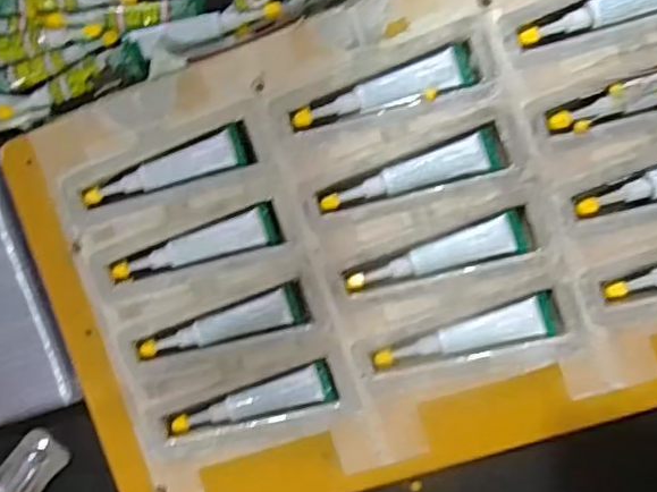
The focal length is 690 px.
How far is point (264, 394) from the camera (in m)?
0.35
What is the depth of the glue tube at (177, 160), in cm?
35.4
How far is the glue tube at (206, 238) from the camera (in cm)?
35.5
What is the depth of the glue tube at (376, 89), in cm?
33.5
